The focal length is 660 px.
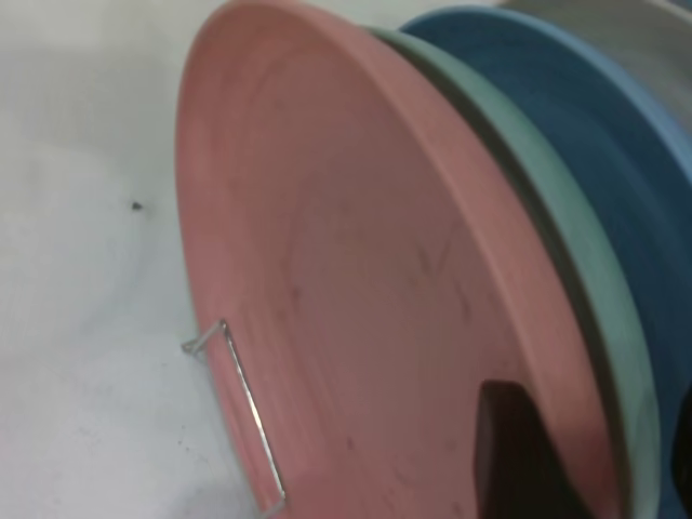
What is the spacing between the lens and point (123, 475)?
0.287 m

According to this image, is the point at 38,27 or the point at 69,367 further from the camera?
the point at 38,27

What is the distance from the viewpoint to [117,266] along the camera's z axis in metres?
0.316

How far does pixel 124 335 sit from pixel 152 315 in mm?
16

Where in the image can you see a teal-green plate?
(562, 249)

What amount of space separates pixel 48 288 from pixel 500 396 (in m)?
0.249

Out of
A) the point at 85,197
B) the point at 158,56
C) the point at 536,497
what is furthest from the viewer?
the point at 158,56

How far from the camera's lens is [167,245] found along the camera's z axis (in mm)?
325

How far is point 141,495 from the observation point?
0.939ft

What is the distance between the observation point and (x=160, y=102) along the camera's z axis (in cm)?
35.0

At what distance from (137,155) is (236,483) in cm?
16.9

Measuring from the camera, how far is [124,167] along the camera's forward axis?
13.12 inches

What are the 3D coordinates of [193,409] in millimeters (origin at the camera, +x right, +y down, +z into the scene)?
(-68, 66, 303)

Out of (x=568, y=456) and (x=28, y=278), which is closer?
(x=568, y=456)

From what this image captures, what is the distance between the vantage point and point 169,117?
34.8cm

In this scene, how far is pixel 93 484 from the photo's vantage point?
0.283 meters

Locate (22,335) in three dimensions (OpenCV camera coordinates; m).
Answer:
(-0.142, 0.032, 0.295)

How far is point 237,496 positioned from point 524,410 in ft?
0.709
